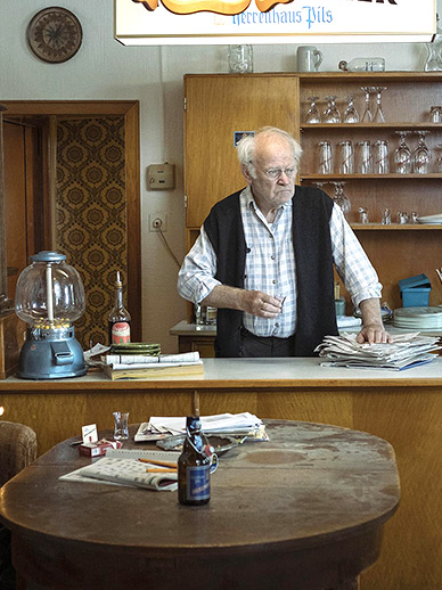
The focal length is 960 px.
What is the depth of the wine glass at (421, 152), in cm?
488.3
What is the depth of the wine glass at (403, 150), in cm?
491.8
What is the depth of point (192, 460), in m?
1.95
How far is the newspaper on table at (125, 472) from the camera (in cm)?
213.3
